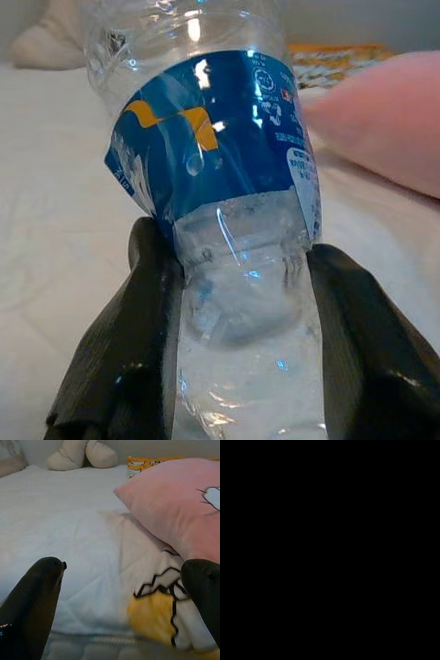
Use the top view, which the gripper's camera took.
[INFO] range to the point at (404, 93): 0.441 metres.
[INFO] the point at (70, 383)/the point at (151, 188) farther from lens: The point at (151, 188).
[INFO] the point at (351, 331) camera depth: 0.068 metres.
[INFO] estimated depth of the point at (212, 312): 0.102 metres.
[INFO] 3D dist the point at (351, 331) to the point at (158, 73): 0.075 metres.
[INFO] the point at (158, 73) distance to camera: 0.096 metres.
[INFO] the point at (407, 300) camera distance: 0.348 metres.
